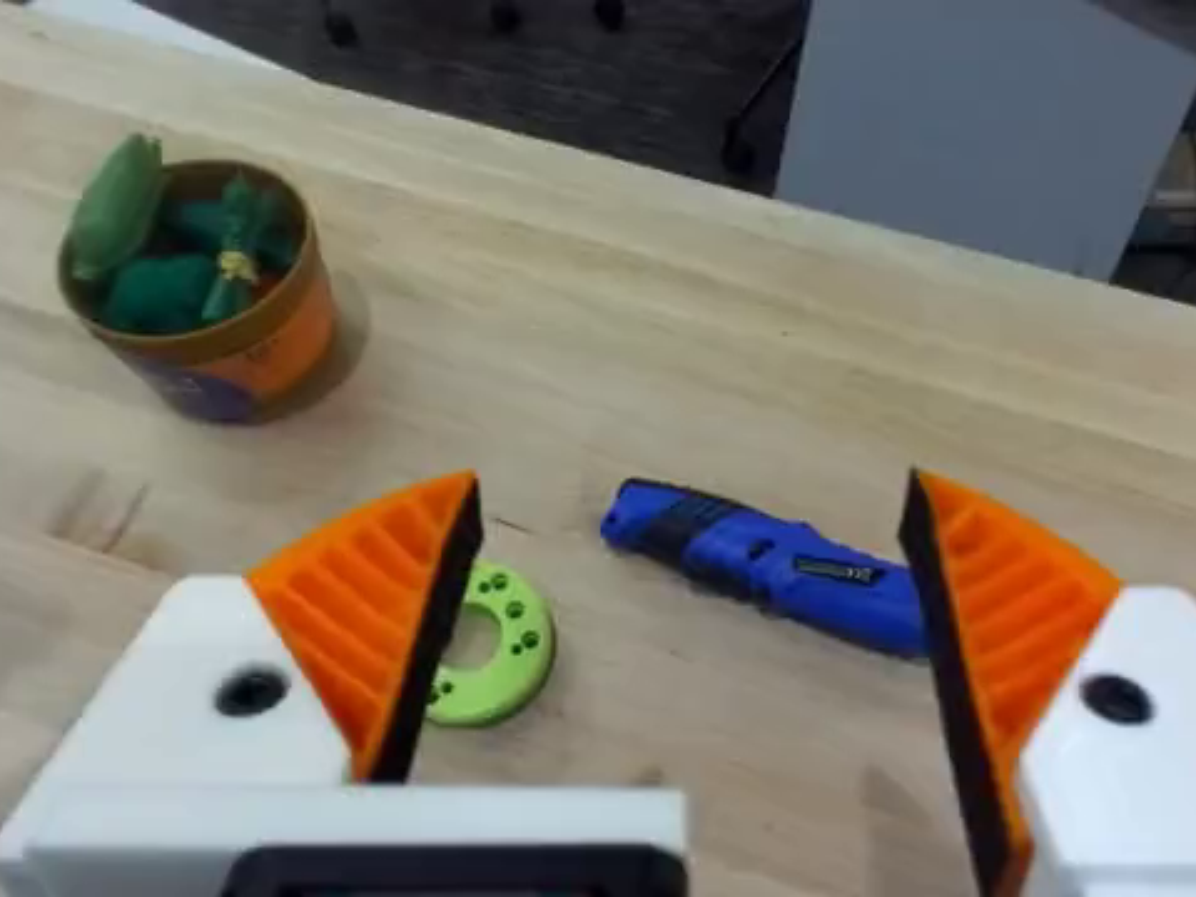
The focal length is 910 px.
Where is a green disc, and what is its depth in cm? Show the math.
Pixel: (479, 693)
Edges: (474, 725), (524, 581)
Span in the image = √((524 − 474)² + (725 − 581)²) = 152 px
True span ≈ 7.8 cm
Depth = focal length × true span / span in the image = 910 × 7.8 / 152 = 46.7 cm
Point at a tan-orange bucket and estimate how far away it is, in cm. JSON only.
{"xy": [225, 370], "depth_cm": 52.2}
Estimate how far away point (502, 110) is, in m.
1.891
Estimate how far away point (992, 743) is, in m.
0.117
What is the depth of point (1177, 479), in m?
0.562
